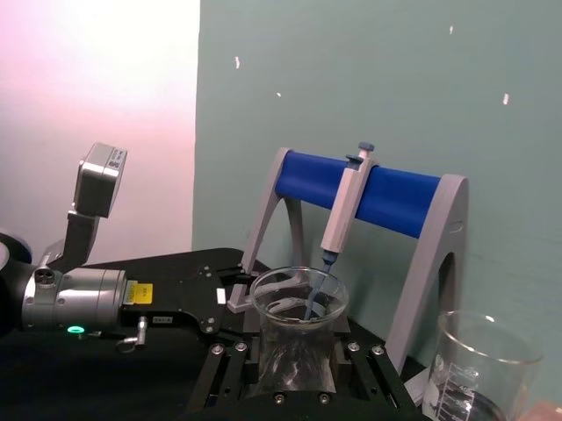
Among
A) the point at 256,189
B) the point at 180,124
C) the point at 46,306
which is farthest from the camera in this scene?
the point at 180,124

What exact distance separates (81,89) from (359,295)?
816mm

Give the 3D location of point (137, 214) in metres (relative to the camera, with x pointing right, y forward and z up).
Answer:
(-0.410, 1.001, -0.011)

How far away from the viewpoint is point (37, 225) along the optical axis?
2.912ft

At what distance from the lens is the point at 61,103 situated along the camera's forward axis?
0.841m

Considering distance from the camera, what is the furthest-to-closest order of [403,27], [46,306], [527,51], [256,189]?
[256,189]
[403,27]
[527,51]
[46,306]

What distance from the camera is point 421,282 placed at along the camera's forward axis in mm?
345

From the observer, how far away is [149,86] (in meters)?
0.926

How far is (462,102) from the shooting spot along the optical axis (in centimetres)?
41.9

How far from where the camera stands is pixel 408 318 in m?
0.348

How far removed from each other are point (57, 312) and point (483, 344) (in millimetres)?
428

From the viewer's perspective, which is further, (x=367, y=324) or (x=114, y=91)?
(x=114, y=91)

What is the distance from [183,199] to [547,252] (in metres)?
0.907

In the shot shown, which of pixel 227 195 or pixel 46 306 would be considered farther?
pixel 227 195

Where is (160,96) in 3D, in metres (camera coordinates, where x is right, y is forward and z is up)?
(-0.326, 0.946, 0.313)

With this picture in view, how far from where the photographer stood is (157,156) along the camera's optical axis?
3.229 ft

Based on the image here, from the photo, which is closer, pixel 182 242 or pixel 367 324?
pixel 367 324

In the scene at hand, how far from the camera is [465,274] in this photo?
0.430 metres

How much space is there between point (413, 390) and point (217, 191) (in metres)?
0.681

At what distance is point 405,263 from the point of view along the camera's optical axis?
0.501 metres

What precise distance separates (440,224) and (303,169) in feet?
0.733

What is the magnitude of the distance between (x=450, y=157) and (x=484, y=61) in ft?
0.374

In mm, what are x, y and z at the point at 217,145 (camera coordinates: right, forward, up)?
(-164, 924, 175)
